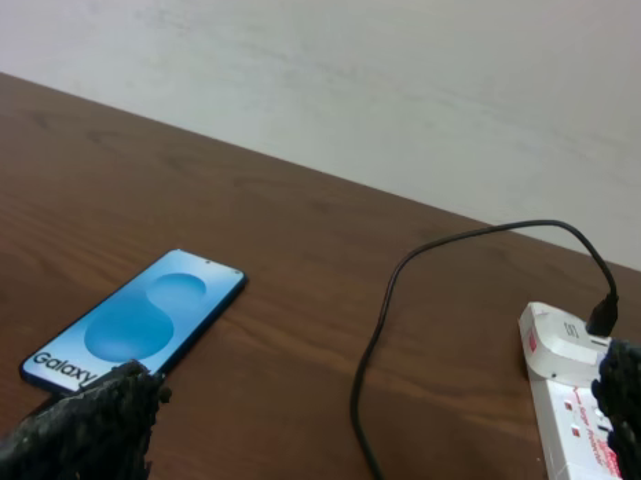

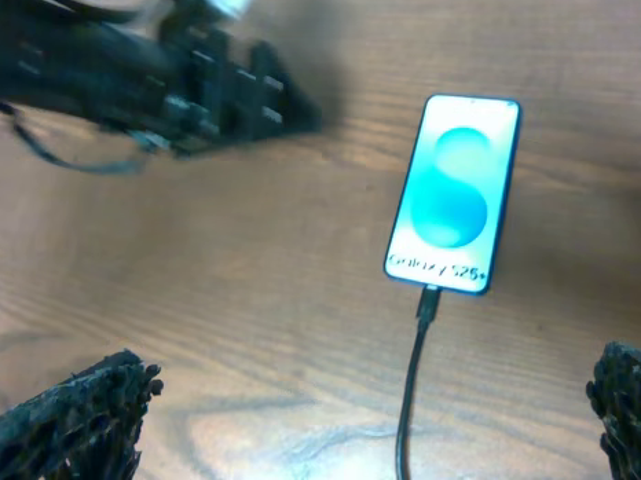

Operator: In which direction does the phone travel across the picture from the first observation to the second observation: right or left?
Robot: right
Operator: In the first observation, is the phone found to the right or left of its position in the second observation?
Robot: left
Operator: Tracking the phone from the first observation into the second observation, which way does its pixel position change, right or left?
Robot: right
